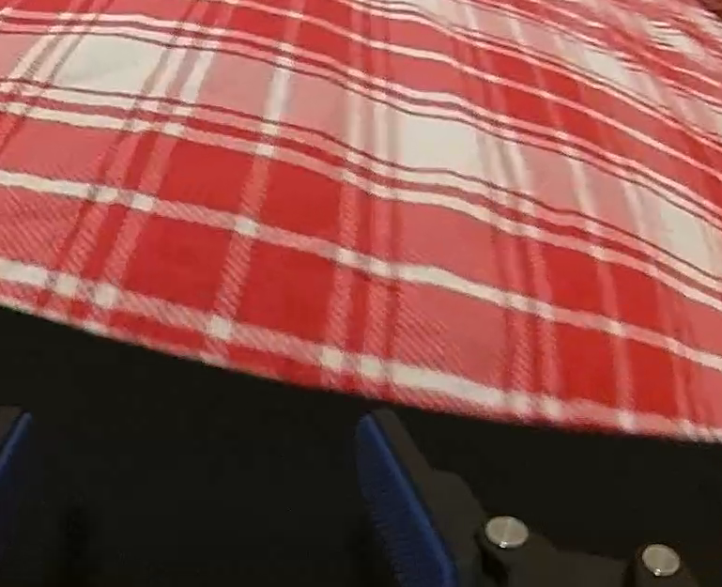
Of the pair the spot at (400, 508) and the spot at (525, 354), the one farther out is the spot at (525, 354).
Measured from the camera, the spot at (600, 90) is 0.33 m away.
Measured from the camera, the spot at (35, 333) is 0.14 m away.
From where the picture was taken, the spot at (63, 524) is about 0.11 m away.
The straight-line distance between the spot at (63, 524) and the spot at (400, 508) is 0.08 m.
